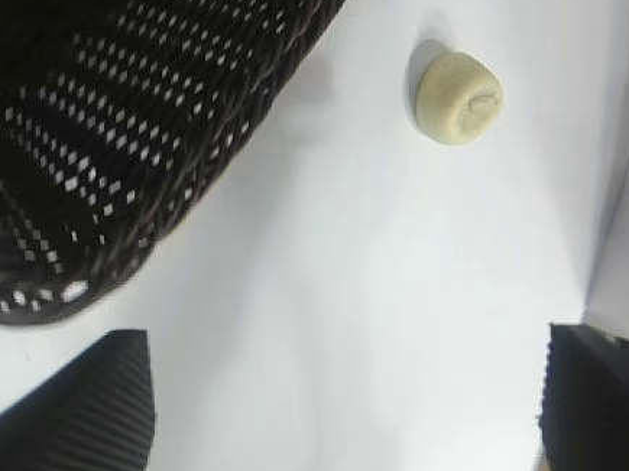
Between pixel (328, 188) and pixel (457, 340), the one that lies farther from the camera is pixel (457, 340).
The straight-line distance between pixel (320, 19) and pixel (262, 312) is 0.228 m.
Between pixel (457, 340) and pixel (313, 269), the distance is 0.212 m.
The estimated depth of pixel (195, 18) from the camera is 0.294 m.
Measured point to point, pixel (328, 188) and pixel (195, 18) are 0.202 m apart.
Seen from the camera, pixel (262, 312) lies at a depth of 0.466 m.
